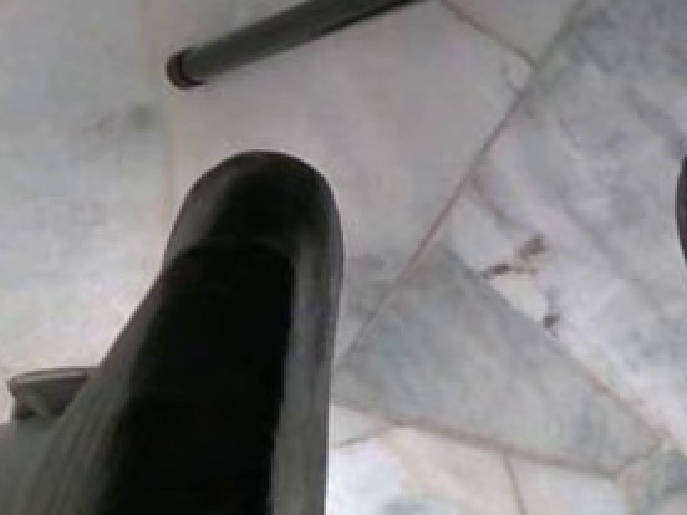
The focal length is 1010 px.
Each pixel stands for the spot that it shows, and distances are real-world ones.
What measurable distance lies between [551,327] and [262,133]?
229mm

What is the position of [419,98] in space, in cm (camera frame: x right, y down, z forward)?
(5.1, -10.5, 65.5)

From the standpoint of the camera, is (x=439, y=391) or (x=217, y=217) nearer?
(x=217, y=217)

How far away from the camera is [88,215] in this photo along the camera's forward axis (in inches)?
25.68

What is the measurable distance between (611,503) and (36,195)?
16.76 inches

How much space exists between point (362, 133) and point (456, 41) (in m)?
0.088

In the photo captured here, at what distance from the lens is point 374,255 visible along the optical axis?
0.663 meters

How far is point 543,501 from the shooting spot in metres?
0.677

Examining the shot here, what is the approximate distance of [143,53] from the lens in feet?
2.119

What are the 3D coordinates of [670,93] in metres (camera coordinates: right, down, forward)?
(0.221, -0.110, 0.659)

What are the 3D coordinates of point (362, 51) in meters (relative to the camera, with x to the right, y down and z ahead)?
(0.013, -0.135, 0.651)

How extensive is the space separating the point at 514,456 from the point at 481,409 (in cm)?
3.8

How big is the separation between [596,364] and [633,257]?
7.5cm

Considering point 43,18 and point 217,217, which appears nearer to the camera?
point 217,217

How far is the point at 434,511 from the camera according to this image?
0.676 metres

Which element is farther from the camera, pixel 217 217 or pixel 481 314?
pixel 481 314

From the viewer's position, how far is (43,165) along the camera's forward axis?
0.650 metres

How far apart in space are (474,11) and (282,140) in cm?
15.3

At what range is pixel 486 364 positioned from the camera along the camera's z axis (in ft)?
2.196

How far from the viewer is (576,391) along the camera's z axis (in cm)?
67.2

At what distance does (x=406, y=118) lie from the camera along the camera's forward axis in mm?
656
